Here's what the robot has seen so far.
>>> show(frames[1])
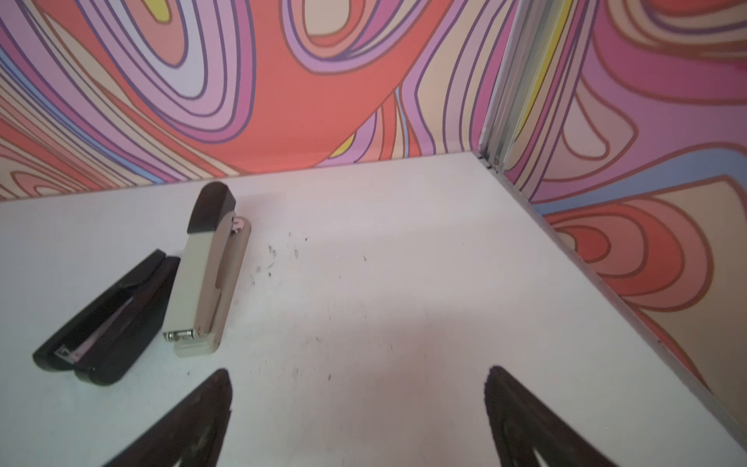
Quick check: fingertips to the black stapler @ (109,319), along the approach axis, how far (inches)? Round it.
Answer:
4 in
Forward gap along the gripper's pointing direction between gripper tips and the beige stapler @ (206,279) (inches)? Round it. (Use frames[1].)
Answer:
5 in
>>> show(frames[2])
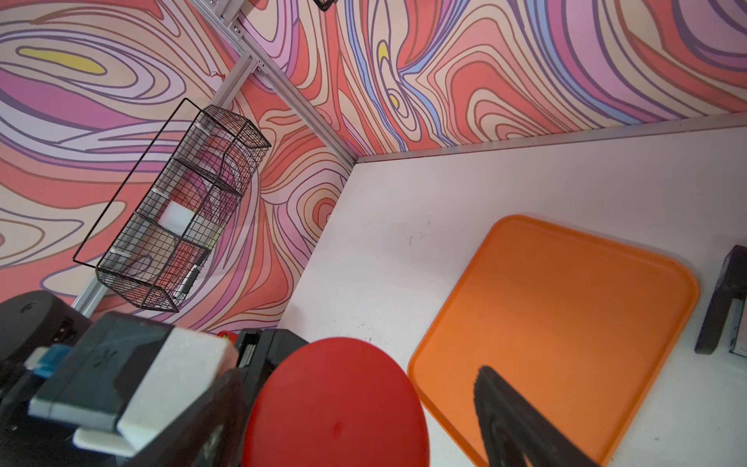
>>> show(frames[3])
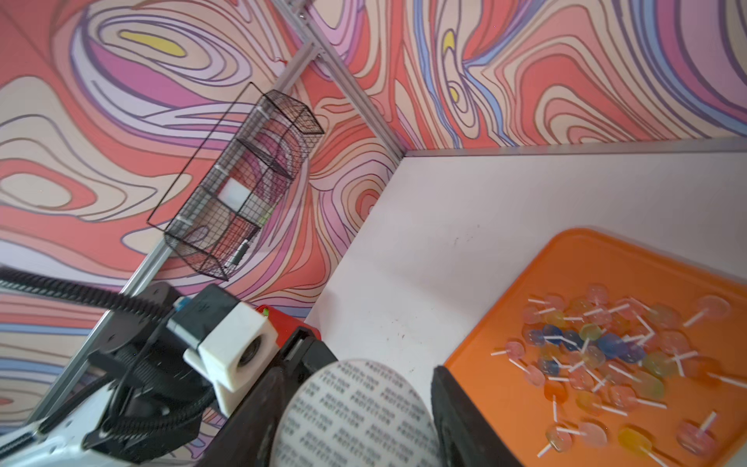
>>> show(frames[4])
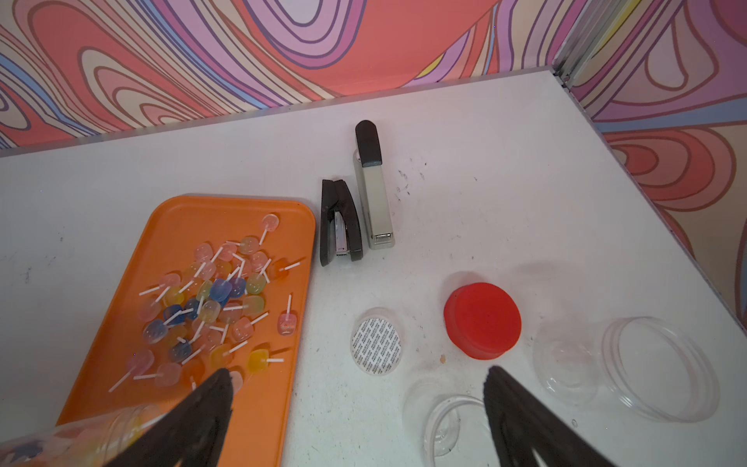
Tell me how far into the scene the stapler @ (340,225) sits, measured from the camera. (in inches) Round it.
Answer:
13 in
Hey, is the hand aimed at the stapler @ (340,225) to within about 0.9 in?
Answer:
no
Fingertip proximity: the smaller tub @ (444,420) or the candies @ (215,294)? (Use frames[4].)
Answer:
the smaller tub
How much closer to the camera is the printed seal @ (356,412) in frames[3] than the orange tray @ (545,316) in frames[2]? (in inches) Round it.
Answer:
11 in
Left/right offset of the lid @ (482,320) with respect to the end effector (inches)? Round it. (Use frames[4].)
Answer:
5 in right
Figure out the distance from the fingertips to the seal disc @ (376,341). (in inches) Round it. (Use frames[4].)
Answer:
8 in
